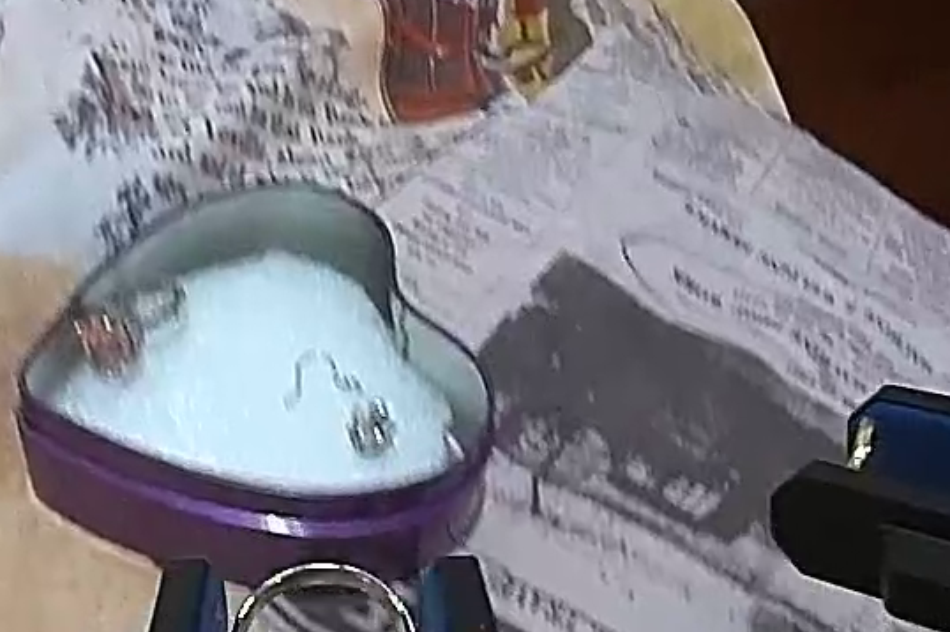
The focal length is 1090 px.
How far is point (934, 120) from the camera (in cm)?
160.5
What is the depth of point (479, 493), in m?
0.233
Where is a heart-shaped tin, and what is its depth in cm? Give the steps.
Location: (143, 502)
Endpoints: (19, 391), (483, 375)
Size in the image = √((483 − 19)² + (391 − 375)²) = 464 px
True size ≈ 9.9 cm
Depth = focal length × true size ÷ size in the image = 1090 × 9.9 ÷ 464 = 23.3 cm
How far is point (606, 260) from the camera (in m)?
0.306
